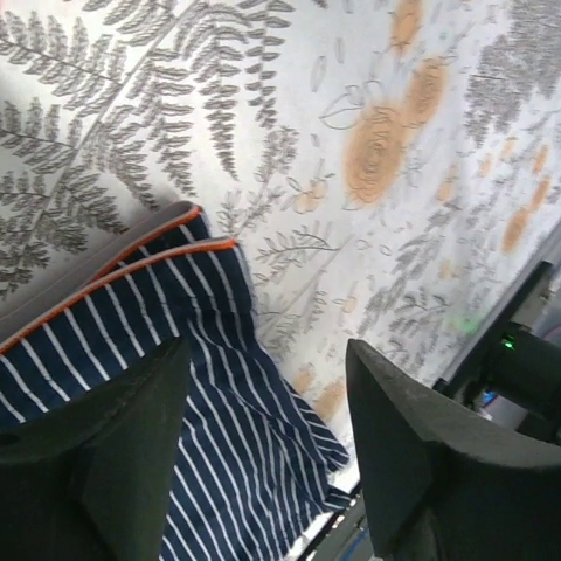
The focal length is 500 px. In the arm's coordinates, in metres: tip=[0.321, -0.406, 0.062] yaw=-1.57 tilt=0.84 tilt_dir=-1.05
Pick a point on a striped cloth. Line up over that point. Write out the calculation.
Striped cloth: at (261, 455)
Spot straight below the gripper: (198, 308)
Offset right in the picture ~ 0.035 m
Offset up in the picture ~ -0.099 m
Picture right, in the arm's axes = (cos(yaw), sin(yaw)) = (cos(-1.57), sin(-1.57)) = (0.001, -1.000)
Picture up, in the arm's axes = (-sin(yaw), cos(yaw)) = (1.000, 0.001)
Move = offset right * picture right + offset up * picture up = 0.035 * (0.001, -1.000) + (-0.099) * (1.000, 0.001) = (-0.099, -0.035) m
Goal = tip + move = (0.321, -0.406) + (-0.099, -0.035) = (0.222, -0.441) m
Length of the move = sqrt((-0.099)**2 + (-0.035)**2) = 0.105 m
Lined up already (within 0.02 m)? 0.105 >= 0.02, so no
